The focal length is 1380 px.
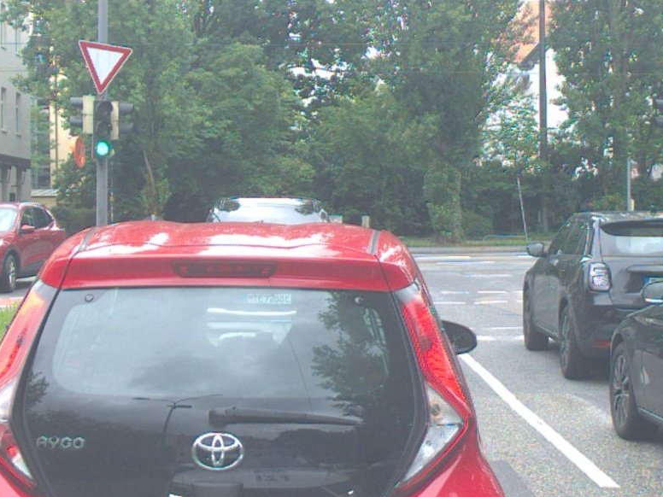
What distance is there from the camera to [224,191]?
59.2 m

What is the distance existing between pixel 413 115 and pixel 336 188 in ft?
30.9

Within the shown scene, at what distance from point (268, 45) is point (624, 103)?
2030 cm

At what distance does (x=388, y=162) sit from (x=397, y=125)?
6737 millimetres

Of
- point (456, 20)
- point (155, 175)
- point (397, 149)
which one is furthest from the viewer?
point (397, 149)

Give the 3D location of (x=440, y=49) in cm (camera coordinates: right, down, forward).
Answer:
(420, -732, 5286)

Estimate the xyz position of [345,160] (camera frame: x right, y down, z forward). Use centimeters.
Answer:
(61, -362, 5975)

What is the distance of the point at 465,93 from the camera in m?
52.8

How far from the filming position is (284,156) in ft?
207

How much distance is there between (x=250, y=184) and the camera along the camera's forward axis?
5863cm

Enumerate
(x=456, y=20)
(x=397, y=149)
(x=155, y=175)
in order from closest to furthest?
(x=456, y=20)
(x=155, y=175)
(x=397, y=149)

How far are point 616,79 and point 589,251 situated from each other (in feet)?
153

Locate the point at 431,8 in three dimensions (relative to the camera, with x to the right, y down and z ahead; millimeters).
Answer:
(3826, -8744, 52334)

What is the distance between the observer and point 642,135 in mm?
60900

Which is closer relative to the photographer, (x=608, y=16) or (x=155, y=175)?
(x=155, y=175)

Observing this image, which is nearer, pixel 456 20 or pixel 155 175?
pixel 456 20

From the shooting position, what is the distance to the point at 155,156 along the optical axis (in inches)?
2087

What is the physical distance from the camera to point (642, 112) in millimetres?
62992

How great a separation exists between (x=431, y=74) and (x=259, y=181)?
1150cm

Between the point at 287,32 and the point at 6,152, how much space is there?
54.5 ft

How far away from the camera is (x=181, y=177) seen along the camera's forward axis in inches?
2306

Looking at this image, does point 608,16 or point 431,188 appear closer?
point 431,188

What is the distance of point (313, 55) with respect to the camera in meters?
78.3
